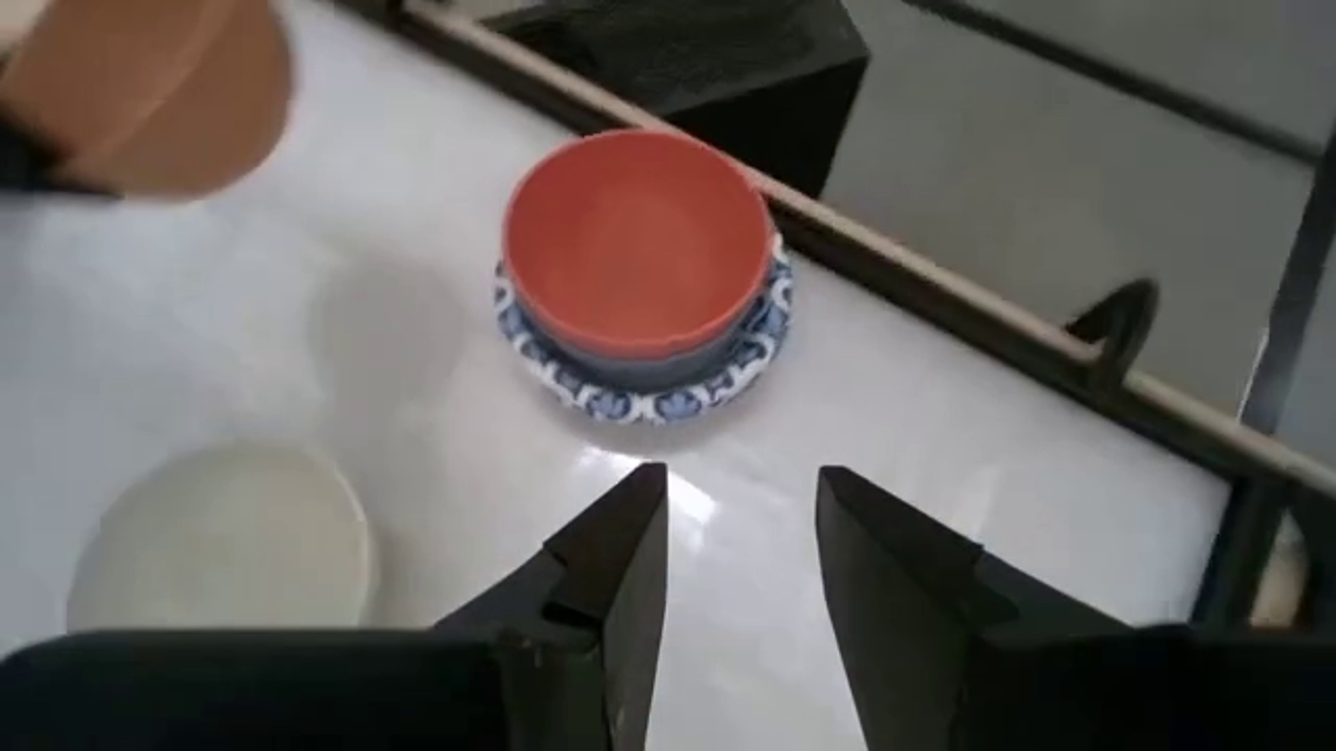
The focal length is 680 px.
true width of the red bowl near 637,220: 15.5cm
